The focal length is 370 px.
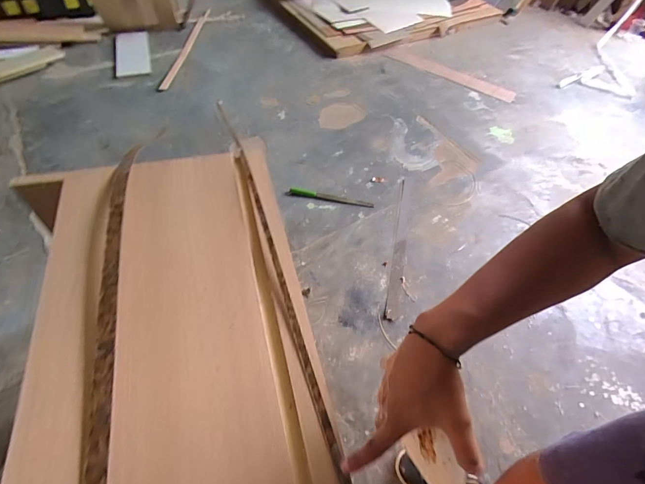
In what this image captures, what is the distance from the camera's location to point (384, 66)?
7.447 ft

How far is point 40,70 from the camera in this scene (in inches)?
77.92

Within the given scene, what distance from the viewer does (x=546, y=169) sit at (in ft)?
5.863

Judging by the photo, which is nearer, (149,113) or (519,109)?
(149,113)

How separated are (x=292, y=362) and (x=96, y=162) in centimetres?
153.7

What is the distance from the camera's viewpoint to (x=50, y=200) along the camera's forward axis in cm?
62.5

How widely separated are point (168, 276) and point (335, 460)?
30.9cm

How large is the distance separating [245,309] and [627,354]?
4.553 feet

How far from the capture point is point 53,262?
50.7 centimetres

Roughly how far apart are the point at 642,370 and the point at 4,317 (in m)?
2.112

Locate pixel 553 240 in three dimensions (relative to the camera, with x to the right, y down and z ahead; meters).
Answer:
(0.228, -0.001, 0.353)

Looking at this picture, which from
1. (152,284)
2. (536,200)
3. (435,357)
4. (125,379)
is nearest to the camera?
(435,357)

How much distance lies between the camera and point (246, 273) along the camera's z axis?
517 millimetres

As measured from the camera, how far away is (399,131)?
1882 millimetres

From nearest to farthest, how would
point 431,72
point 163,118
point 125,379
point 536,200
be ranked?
point 125,379
point 536,200
point 163,118
point 431,72

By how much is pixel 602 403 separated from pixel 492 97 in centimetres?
172.1

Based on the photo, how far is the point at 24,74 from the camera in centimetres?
197.8

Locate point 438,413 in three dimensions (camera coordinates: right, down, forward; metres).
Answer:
(0.108, 0.159, 0.337)

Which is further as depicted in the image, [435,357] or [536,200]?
[536,200]

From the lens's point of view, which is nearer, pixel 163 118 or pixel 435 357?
pixel 435 357

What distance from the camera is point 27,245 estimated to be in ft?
4.715

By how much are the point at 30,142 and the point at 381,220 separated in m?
1.596

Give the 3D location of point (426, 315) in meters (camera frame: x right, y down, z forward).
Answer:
(0.103, 0.073, 0.359)
